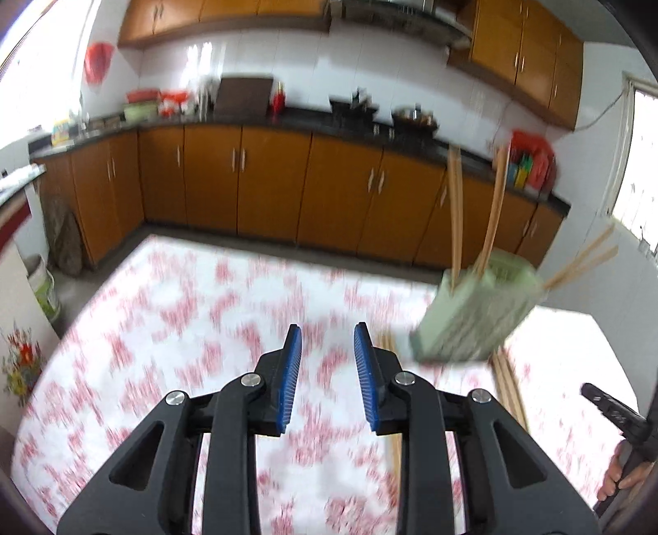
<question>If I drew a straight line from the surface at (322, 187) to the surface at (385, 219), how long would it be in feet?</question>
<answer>Estimated: 1.3 ft.</answer>
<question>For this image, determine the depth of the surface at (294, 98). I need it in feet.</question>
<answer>Maybe 4.8 ft.</answer>
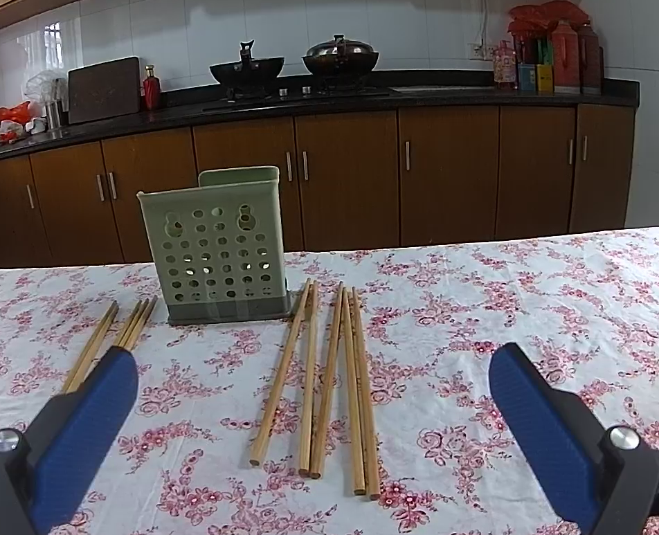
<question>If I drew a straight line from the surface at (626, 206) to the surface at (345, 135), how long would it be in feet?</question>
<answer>Estimated: 4.6 ft.</answer>
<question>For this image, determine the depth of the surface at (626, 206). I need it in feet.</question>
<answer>Maybe 5.4 ft.</answer>
